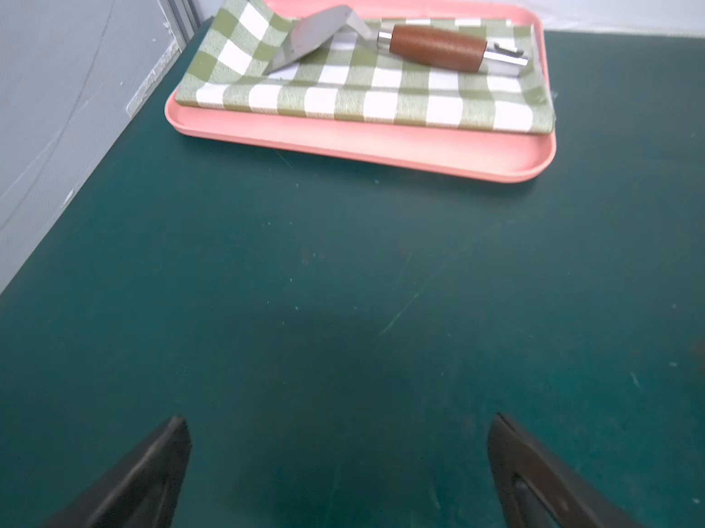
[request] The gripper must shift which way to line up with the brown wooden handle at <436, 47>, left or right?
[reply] right
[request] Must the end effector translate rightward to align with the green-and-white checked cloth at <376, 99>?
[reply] yes
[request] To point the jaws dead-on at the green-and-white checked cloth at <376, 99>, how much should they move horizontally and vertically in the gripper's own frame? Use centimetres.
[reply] 2.8 to the right, 8.9 up
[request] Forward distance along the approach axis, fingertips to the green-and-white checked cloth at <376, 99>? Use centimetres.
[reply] 18.7
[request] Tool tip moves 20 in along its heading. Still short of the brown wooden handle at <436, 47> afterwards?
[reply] no
